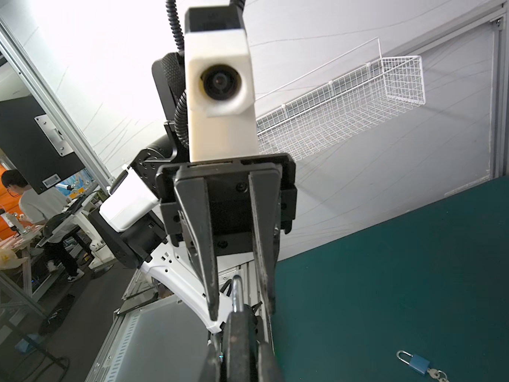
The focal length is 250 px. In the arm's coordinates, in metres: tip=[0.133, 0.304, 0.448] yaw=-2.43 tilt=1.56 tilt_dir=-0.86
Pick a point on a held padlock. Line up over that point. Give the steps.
Held padlock: pixel (237, 358)
Where the gripper would land: (237, 358)
Offset right in the image ≈ 0.003 m
Offset up in the image ≈ -0.006 m
Image right, in the arm's axes = (cos(yaw), sin(yaw)) = (cos(-2.43), sin(-2.43)) = (-0.757, -0.653)
Image up, in the arm's axes = (-sin(yaw), cos(yaw)) = (0.653, -0.757)
Move = offset right × image right + offset up × image up = 0.003 × (-0.757, -0.653) + (-0.006) × (0.653, -0.757) = (-0.006, 0.003) m
Target = tip + move = (0.133, 0.304) + (-0.006, 0.003) = (0.127, 0.307) m
Distance to move = √((-0.006)² + 0.003²) = 0.007 m
Lined up to begin with (within 0.02 m)? 0.007 < 0.02, so yes
